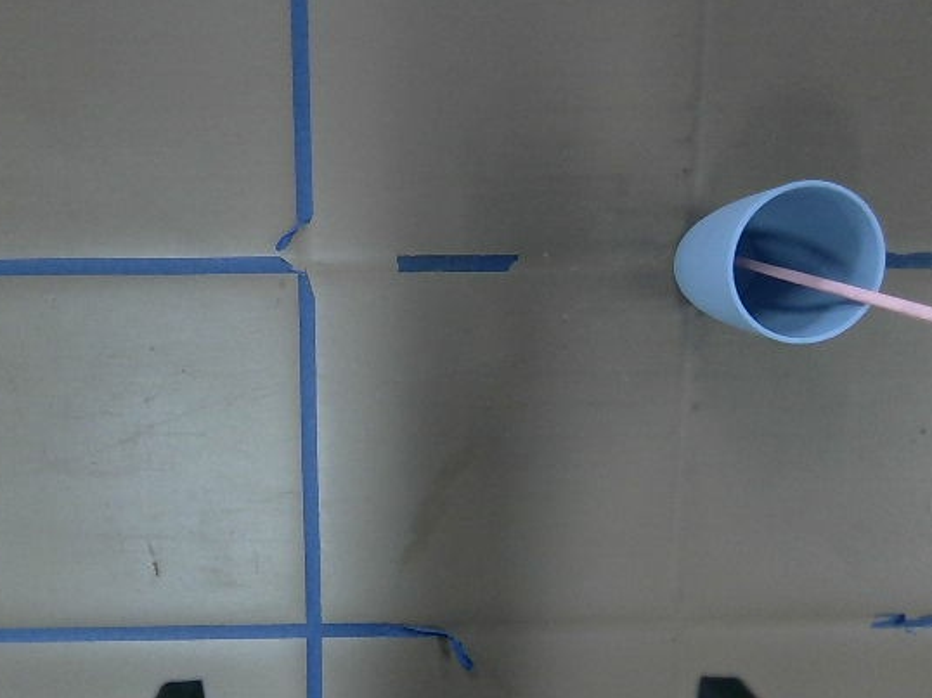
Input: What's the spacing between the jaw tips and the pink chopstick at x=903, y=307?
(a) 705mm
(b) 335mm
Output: b
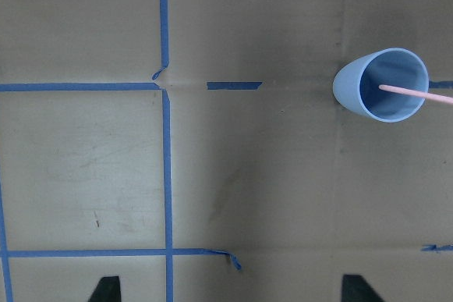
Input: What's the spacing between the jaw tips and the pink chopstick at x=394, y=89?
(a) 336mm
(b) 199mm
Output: a
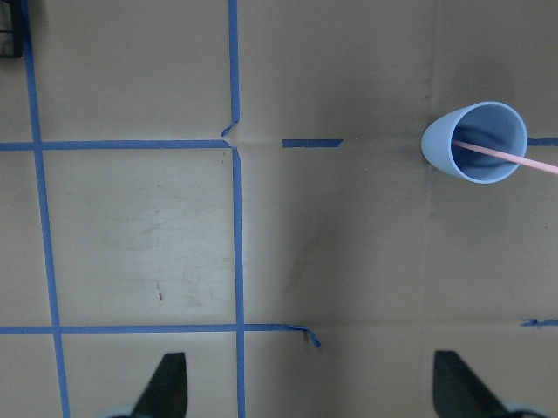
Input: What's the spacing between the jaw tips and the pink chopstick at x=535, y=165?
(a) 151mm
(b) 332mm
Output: b
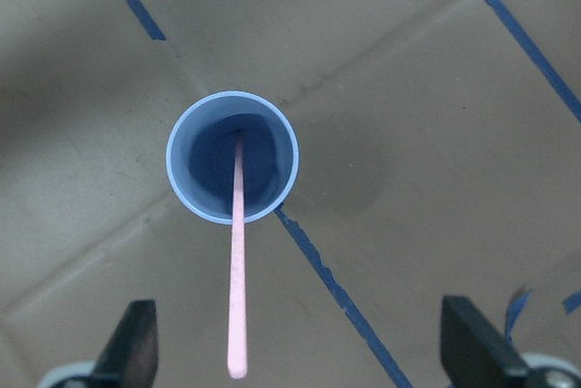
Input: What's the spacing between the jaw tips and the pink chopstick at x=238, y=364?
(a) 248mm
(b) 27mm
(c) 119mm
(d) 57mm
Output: d
